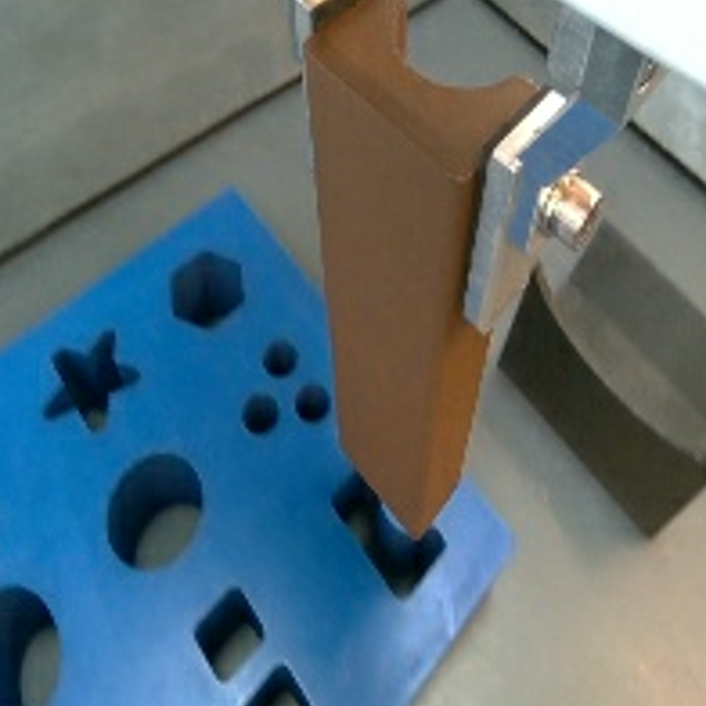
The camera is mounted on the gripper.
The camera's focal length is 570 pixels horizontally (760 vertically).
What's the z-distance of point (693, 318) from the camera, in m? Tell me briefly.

The distance from the camera to point (693, 318) is 0.35 m.

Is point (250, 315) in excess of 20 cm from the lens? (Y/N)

Y

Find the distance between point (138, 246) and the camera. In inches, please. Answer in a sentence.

The estimated depth of point (138, 246) from the camera is 15 in.

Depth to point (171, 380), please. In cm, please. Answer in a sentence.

Relative to the camera, point (171, 380) sits at a depth of 28 cm.

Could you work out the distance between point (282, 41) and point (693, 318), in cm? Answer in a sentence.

Point (693, 318) lies at a distance from point (282, 41) of about 34 cm.

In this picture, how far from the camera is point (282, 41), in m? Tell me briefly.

Looking through the camera, point (282, 41) is about 0.45 m away.

